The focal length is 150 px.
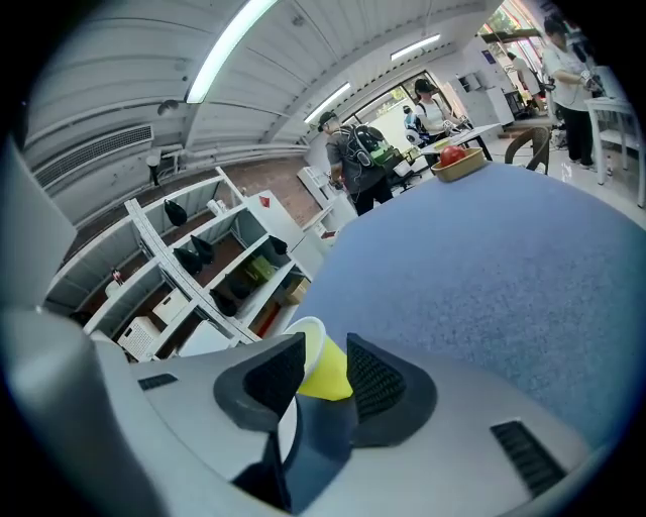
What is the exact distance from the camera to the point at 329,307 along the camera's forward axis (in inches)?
11.68

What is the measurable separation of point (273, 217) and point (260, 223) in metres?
0.247

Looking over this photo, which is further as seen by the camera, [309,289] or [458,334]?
[309,289]

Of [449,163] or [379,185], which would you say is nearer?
[449,163]

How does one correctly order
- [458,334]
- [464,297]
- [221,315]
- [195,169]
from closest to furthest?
[458,334] → [464,297] → [221,315] → [195,169]

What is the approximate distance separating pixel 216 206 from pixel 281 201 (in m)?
1.817

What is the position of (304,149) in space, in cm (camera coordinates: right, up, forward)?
(-66.5, 328.3, 397.5)

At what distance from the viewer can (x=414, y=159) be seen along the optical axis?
3.145 metres

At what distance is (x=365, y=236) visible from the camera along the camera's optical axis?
1.505 feet

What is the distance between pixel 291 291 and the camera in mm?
1797

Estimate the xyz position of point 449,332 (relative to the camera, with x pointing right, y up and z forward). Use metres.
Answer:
(0.126, -0.075, 0.122)

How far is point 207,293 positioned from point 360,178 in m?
1.678

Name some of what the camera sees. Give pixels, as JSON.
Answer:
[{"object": "cup", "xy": [325, 372]}]

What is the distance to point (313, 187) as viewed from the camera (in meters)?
3.752

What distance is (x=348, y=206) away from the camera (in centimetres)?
393.2

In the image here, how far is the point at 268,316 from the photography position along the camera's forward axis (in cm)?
183.7

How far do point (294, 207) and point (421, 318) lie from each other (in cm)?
338.0

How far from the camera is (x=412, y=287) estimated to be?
20.4 centimetres
